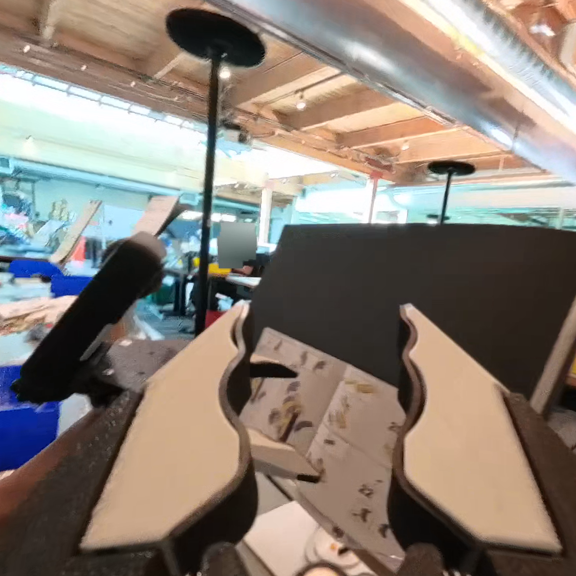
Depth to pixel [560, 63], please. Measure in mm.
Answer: 3231 millimetres
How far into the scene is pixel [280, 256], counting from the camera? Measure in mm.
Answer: 599 millimetres
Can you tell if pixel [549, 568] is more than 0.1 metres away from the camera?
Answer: nope
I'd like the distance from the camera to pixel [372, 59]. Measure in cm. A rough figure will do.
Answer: 328 centimetres
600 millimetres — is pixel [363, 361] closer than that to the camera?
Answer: yep
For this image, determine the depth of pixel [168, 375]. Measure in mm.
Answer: 98 millimetres
